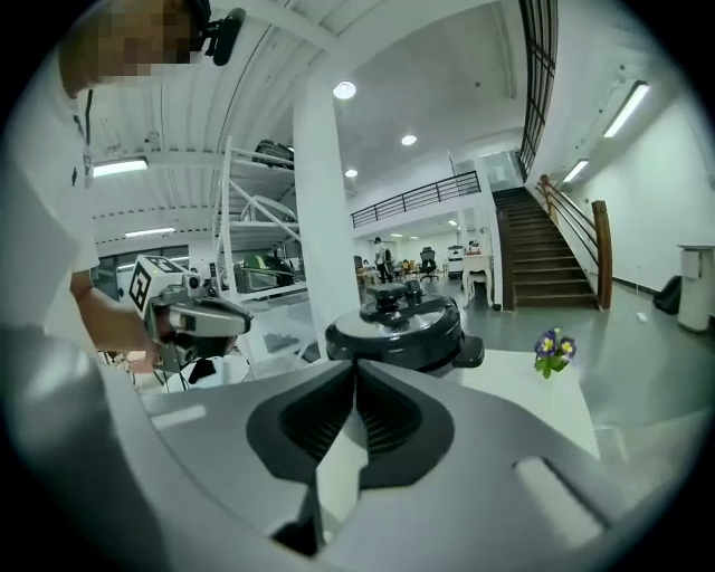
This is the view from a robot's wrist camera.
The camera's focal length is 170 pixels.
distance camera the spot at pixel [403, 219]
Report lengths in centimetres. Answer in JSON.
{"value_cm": 662.4}

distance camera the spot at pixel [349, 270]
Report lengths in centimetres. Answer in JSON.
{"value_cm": 108.4}

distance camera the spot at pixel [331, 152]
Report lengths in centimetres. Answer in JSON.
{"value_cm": 100.8}

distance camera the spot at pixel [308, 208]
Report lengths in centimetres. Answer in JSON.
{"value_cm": 96.8}

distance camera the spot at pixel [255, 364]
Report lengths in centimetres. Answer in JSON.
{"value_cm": 82.7}

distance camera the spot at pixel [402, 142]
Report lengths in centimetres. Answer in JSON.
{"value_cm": 492.4}

